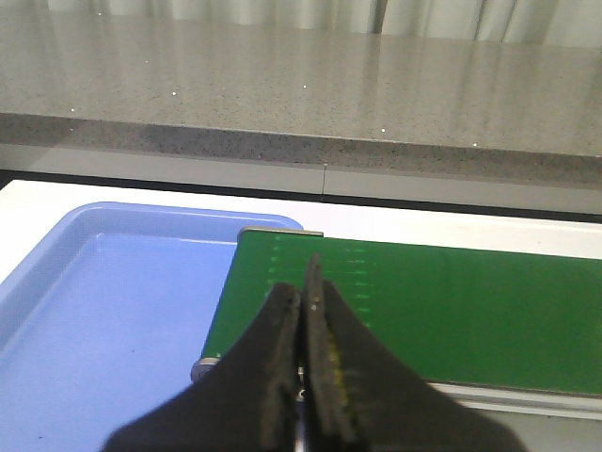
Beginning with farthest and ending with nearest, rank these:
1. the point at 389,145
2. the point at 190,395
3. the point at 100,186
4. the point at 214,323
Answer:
the point at 100,186, the point at 389,145, the point at 214,323, the point at 190,395

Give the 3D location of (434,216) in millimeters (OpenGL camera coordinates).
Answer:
(170, -14, -592)

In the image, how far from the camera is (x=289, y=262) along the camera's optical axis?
0.400 m

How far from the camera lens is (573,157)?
1.803 ft

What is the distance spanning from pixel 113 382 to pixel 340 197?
13.92 inches

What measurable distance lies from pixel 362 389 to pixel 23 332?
423 mm

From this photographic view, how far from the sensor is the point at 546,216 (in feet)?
1.972

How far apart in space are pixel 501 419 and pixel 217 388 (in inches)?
12.23

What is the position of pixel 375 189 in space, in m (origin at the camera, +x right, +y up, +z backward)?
(0.097, 0.020, -0.604)

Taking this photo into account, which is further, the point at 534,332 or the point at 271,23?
the point at 271,23

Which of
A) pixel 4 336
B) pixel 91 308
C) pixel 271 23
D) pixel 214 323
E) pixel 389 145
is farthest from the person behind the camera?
pixel 271 23

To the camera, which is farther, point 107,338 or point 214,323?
point 107,338

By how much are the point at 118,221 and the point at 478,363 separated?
0.396m

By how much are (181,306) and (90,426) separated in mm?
127

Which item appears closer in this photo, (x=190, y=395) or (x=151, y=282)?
(x=190, y=395)

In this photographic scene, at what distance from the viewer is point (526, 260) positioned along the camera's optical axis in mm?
415

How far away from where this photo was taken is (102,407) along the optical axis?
0.346 m

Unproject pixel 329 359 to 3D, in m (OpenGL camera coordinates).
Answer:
(0.005, -0.026, -0.079)

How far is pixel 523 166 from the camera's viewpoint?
1.847 ft

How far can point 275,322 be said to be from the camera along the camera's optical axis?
0.095 meters

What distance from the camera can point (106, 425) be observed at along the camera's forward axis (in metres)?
0.335

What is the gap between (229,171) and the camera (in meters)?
0.605

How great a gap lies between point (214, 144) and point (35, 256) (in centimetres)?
23.7
